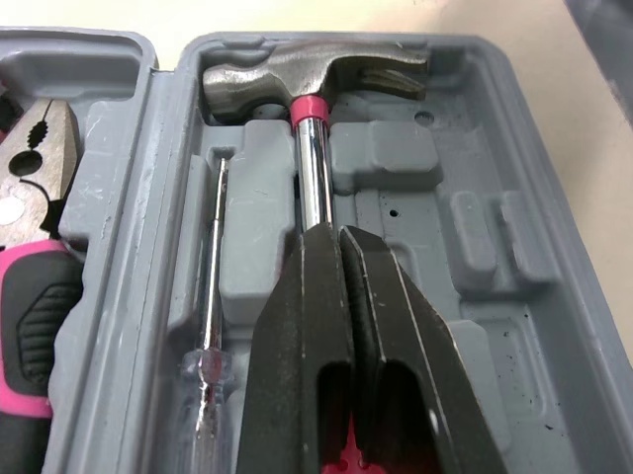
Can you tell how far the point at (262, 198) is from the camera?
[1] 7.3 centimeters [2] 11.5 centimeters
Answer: 2
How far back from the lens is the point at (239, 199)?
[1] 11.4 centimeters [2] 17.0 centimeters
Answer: 1
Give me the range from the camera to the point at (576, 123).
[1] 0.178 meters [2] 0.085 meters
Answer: 1
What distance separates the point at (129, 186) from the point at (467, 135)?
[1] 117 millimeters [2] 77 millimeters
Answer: 1
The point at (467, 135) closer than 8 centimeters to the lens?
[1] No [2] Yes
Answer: 1
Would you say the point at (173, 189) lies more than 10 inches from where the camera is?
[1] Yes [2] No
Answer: 2
